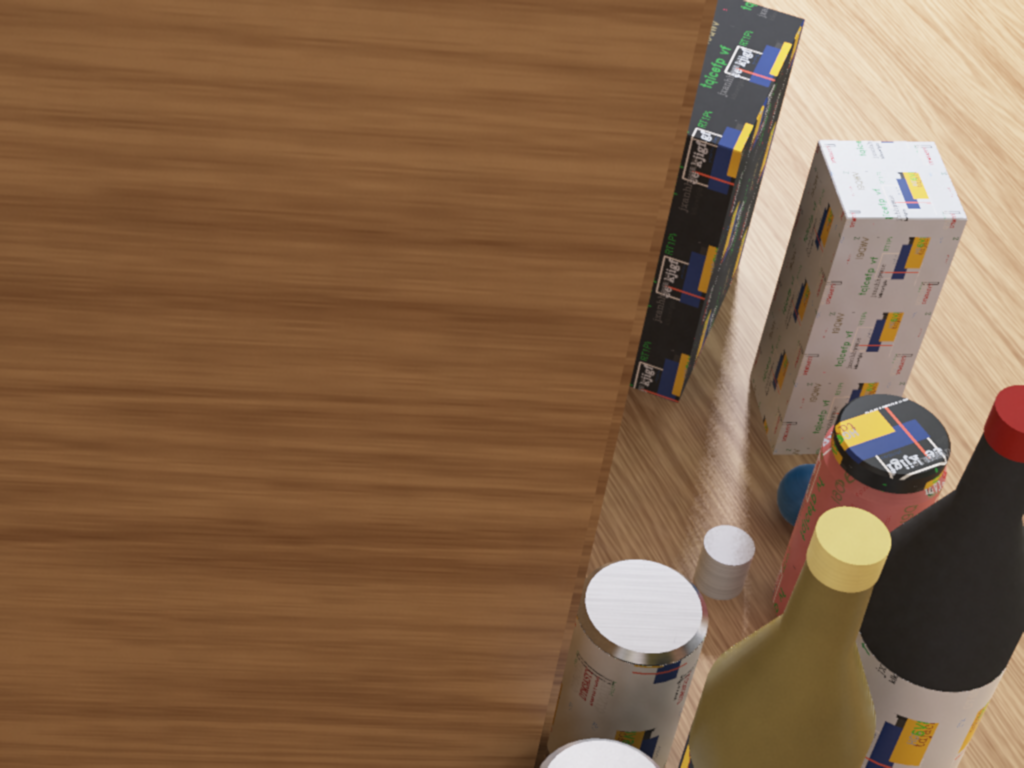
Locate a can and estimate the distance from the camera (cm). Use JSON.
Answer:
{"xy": [630, 658], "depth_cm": 94.7}

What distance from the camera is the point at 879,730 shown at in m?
0.948

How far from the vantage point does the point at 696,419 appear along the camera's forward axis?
1.235 m

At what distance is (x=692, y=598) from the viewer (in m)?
0.974

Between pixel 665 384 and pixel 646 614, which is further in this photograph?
pixel 665 384

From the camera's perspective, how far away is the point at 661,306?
3.918ft

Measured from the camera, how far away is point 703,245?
1.152 m

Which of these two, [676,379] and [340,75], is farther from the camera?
[676,379]

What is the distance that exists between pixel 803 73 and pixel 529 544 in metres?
0.794

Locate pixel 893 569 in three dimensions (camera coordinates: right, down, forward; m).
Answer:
(0.175, 0.085, 0.904)

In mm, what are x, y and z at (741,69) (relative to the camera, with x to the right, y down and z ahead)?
(135, -185, 1155)

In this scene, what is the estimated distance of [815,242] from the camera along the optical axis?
1.136 m

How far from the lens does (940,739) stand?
0.945 m

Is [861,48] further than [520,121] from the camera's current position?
Yes

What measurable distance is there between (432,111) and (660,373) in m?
0.599

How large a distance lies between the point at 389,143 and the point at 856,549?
0.831ft

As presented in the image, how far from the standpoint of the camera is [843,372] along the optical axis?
1.174 meters

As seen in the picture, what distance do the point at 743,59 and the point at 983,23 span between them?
1.647 ft
